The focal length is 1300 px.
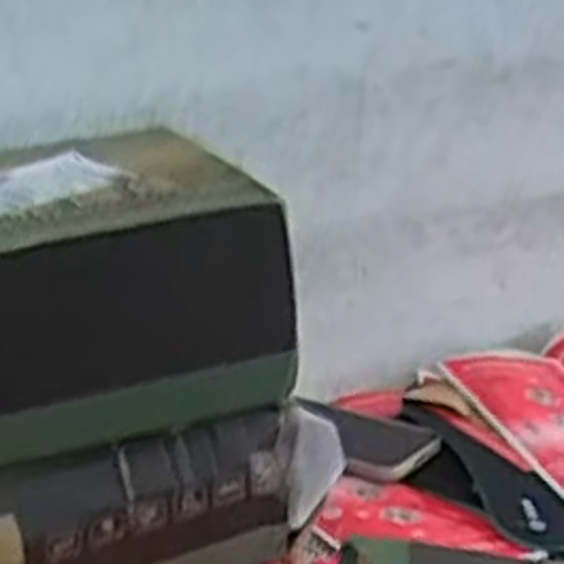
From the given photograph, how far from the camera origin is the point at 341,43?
3.329 ft

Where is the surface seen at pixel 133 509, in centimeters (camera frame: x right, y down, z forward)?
(-8.9, 13.5, 76.4)

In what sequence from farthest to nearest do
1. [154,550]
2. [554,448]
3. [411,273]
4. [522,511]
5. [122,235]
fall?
[411,273] → [554,448] → [522,511] → [154,550] → [122,235]

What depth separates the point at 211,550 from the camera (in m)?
0.818

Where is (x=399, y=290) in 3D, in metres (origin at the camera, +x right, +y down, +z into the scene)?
(0.100, 0.008, 1.115)

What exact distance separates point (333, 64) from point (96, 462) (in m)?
0.409

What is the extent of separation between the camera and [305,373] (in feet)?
3.795

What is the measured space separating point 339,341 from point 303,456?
0.326 metres

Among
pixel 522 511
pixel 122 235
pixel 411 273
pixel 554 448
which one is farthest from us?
pixel 411 273

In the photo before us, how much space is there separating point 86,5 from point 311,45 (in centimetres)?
18.0

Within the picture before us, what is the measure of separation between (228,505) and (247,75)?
14.02 inches

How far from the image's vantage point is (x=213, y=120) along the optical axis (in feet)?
3.377

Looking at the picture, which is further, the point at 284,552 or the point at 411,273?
the point at 411,273

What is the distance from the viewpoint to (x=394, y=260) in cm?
108.8

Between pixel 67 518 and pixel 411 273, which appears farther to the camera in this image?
pixel 411 273

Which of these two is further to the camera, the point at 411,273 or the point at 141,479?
the point at 411,273

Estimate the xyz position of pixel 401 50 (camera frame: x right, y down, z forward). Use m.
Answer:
(0.092, -0.179, 1.032)

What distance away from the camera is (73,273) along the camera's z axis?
706mm

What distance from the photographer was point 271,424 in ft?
2.666

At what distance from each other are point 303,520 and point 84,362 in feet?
0.687

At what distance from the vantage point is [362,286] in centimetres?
110.2

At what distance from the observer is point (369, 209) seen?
1.093 meters

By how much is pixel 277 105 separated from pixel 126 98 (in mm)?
133
